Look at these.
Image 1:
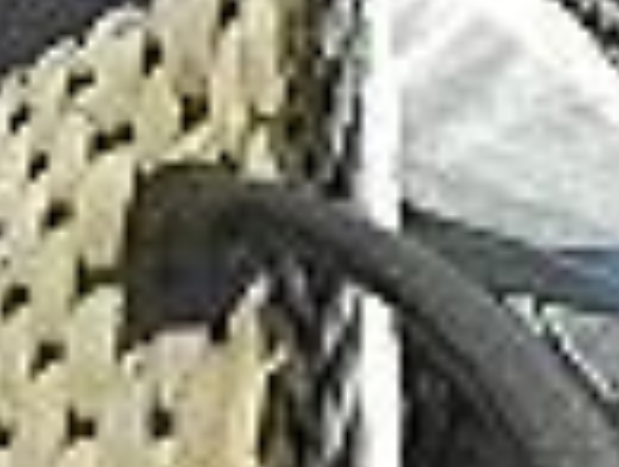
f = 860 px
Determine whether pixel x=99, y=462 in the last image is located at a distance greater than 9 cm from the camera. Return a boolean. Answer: true
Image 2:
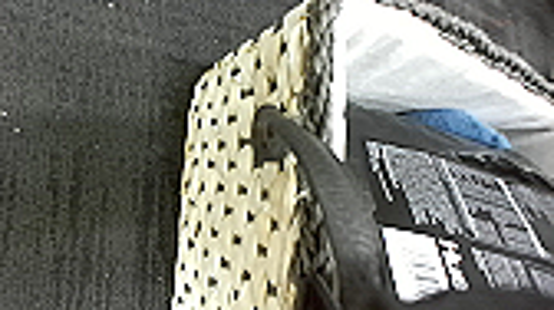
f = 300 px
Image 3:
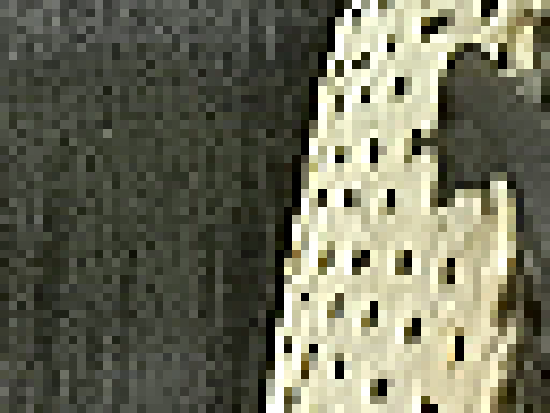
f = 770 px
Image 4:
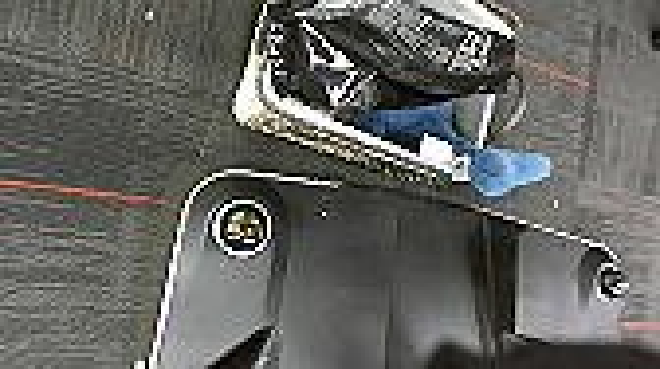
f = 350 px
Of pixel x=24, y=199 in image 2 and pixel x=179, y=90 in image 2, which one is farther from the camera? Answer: pixel x=179, y=90 in image 2
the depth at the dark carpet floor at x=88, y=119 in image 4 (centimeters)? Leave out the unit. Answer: 51.0
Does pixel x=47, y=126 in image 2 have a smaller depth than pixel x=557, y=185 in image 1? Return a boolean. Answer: true
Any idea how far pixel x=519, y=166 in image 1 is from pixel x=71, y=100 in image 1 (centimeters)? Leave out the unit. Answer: 13.7
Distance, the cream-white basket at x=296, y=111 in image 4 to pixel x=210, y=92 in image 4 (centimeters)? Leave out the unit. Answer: 20.2
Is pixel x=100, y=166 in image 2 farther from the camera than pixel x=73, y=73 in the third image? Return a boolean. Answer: false
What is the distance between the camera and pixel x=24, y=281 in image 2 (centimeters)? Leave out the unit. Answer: 20.6
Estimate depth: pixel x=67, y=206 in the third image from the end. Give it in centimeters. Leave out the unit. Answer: 22.4
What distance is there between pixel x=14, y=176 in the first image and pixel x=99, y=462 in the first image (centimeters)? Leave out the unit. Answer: 7.4
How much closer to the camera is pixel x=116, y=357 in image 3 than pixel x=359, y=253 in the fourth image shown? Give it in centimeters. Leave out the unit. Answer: 10.6
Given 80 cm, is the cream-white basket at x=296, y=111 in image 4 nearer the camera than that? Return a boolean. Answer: true
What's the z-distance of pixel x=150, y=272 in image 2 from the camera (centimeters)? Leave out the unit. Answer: 24.7
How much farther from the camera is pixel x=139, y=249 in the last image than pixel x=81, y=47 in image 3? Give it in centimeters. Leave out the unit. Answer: 26.3
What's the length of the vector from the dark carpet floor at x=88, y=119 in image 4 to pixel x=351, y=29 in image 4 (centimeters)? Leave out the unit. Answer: 39.9
